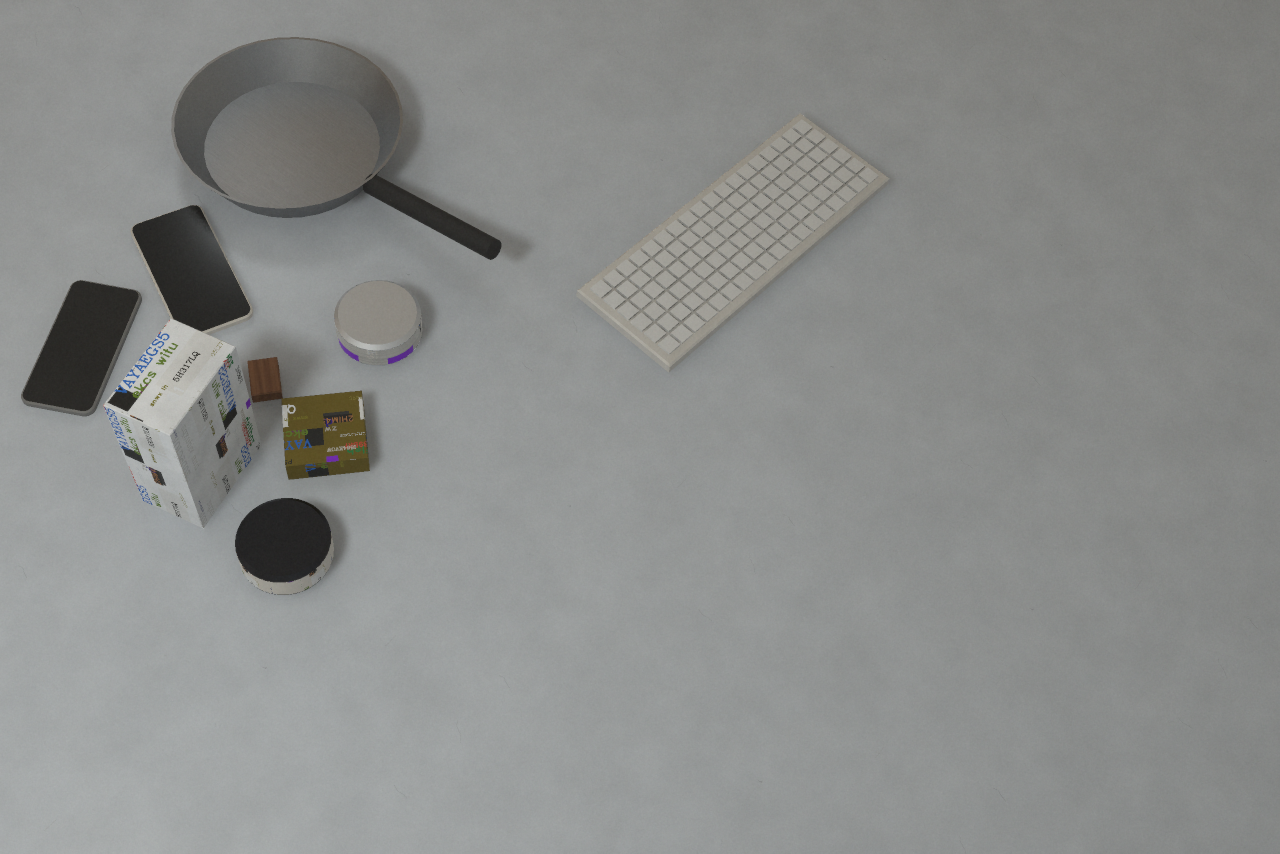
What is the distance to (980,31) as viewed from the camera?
182.7 centimetres

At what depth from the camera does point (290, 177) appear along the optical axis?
5.334 ft

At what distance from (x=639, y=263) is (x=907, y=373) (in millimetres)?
298

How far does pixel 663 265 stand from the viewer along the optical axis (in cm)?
158.8

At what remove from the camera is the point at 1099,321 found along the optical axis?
1.616 metres

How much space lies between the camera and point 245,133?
1.652 meters

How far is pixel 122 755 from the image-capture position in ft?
4.250

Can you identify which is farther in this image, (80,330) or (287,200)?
(287,200)

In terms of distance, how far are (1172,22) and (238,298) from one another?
1.159 meters

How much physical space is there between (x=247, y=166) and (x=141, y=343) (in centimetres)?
24.1

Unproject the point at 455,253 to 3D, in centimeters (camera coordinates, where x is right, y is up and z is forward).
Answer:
(-19.2, 18.1, 159.6)

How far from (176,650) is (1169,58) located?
131.2 cm

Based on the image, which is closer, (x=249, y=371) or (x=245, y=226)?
(x=249, y=371)

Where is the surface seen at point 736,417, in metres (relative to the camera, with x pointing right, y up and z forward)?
(0.096, 0.009, 1.518)

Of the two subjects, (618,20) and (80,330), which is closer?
(80,330)

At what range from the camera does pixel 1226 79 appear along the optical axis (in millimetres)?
1818

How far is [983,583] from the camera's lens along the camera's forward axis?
144.4 cm
